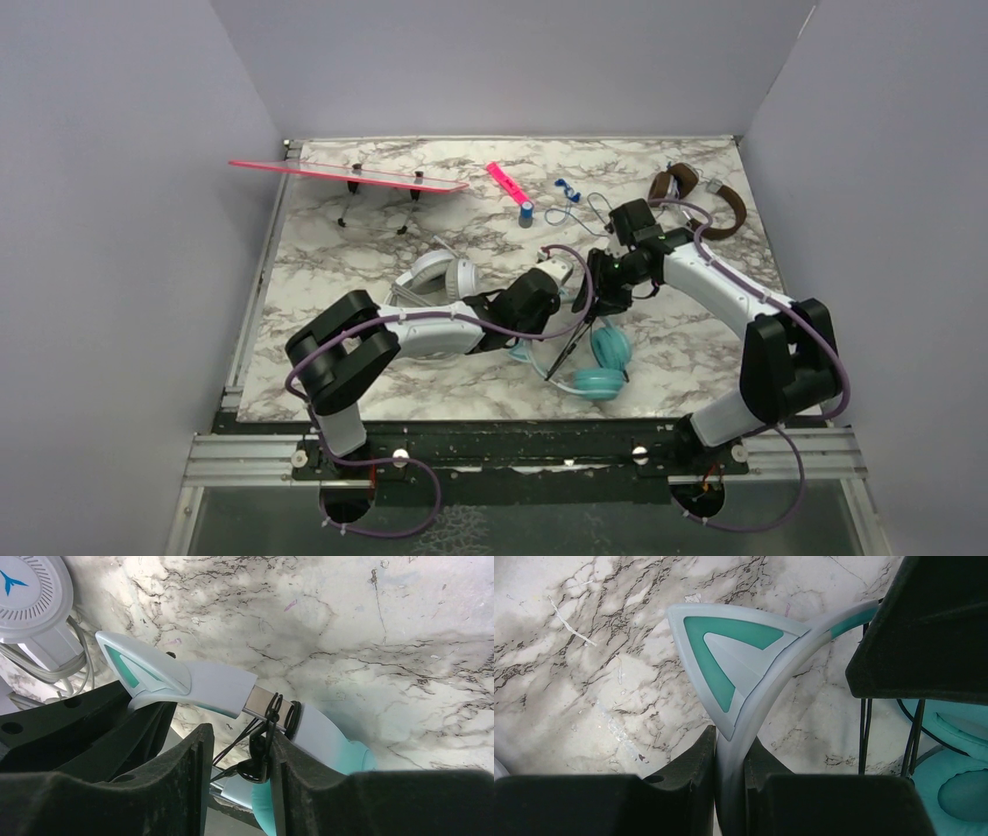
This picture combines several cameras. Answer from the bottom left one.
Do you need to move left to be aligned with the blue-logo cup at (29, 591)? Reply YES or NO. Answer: YES.
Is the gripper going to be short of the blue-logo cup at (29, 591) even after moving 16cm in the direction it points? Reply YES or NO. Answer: NO.
